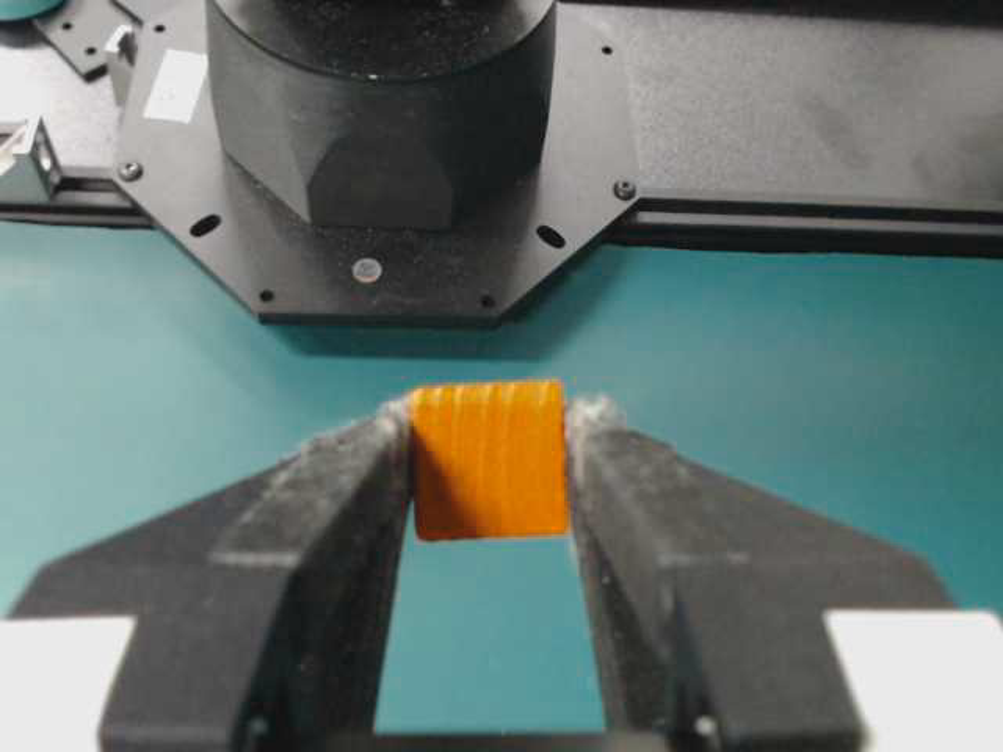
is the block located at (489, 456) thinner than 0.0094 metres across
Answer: nope
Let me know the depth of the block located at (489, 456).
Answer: 14.2 centimetres
